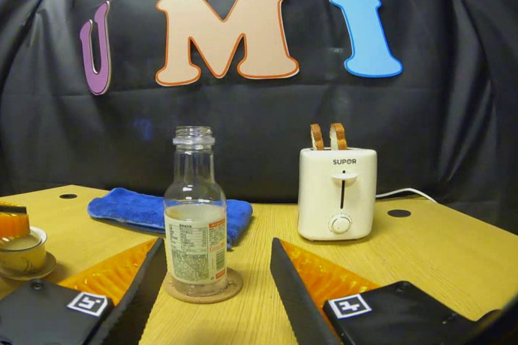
### At which pixel can you see a white toaster, and how far away, in centimetres?
(338, 194), 33 cm

### Check whether the camera can see a coaster.
Yes.

### At which pixel can you see the bottle, and how far away, in centimetres?
(196, 224), 20 cm

